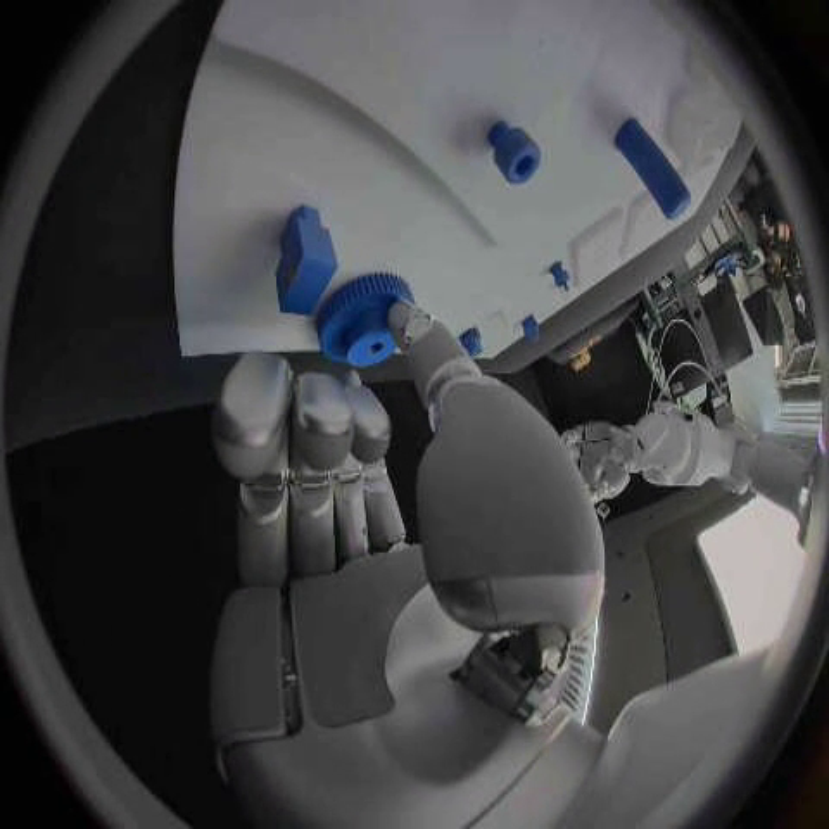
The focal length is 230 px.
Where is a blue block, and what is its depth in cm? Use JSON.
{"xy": [306, 266], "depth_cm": 5.9}
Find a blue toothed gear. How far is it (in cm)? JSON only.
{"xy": [353, 327], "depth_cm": 12.3}
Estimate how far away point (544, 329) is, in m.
0.369
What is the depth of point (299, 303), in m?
0.070
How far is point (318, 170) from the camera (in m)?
0.056
